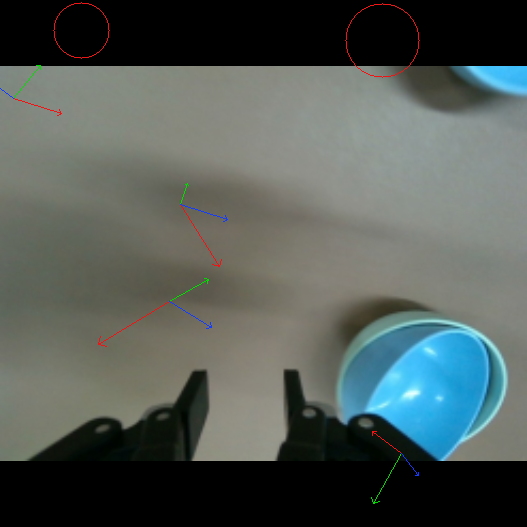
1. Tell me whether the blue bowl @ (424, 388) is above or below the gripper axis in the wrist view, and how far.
6.0 centimetres down
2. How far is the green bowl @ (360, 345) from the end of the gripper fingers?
12.1 centimetres
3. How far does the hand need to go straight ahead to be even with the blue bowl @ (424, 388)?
12.2 centimetres
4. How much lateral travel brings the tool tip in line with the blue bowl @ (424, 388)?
15.5 centimetres right
